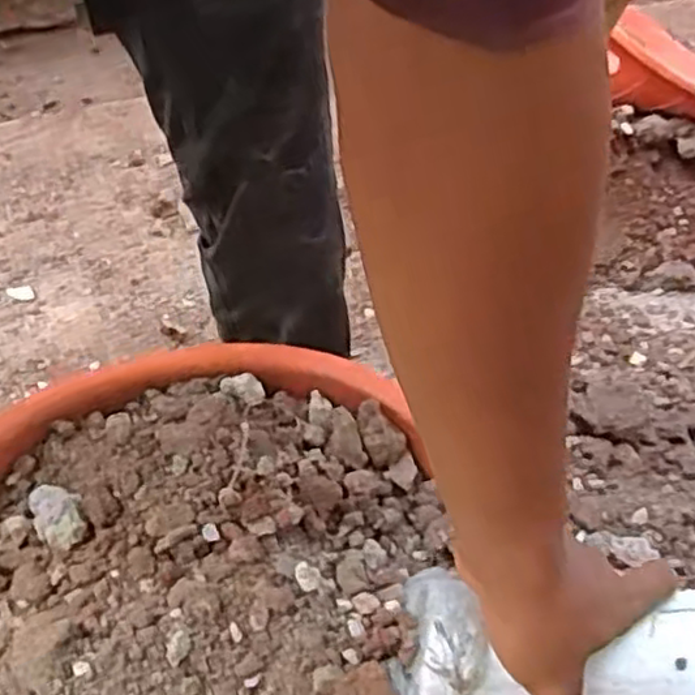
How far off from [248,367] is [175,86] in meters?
0.201

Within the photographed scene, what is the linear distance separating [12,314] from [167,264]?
0.672ft

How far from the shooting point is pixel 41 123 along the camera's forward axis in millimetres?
1247

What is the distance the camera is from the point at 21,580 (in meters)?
0.510

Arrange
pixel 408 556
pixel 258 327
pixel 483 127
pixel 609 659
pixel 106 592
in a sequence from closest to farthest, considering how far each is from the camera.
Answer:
pixel 483 127 → pixel 609 659 → pixel 106 592 → pixel 408 556 → pixel 258 327

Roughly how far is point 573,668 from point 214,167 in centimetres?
36.4

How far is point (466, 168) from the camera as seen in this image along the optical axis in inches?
10.98

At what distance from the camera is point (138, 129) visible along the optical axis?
1.248 m

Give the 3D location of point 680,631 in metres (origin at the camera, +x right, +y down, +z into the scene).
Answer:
(0.180, 0.155, 0.450)

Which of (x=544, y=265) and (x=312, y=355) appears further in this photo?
(x=312, y=355)

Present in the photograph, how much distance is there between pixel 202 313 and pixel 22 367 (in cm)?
21.3

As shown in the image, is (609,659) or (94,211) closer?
(609,659)

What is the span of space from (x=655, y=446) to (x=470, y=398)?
53.0 cm

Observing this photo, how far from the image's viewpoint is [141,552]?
0.508 metres

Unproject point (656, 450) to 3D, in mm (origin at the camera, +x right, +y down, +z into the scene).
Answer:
(290, 99, 799)

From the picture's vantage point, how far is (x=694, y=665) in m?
0.438

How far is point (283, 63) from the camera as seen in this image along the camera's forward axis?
1.575 feet

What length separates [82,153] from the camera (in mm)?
1197

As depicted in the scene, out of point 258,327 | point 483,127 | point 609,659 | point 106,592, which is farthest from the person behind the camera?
point 258,327

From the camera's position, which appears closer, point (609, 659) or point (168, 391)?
point (609, 659)

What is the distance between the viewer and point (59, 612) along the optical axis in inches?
18.95

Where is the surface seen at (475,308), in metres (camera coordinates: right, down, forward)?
(0.046, -0.013, 0.308)

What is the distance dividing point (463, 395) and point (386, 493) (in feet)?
0.938
